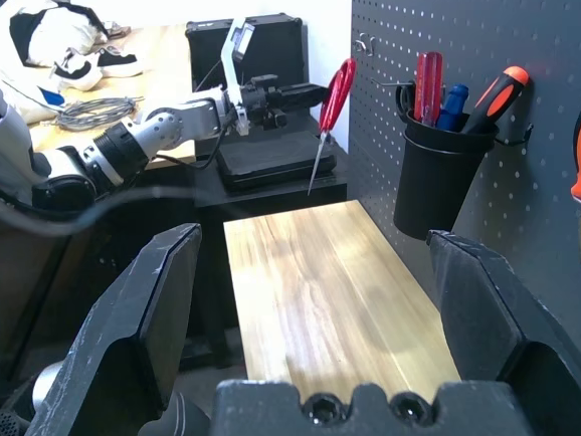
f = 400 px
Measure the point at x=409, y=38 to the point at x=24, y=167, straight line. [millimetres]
around 493 millimetres
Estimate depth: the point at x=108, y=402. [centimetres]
around 7 centimetres
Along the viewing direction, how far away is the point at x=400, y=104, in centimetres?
around 52 centimetres
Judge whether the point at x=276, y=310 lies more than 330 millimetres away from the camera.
yes
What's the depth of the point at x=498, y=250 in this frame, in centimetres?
around 44 centimetres
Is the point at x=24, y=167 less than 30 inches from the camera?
yes
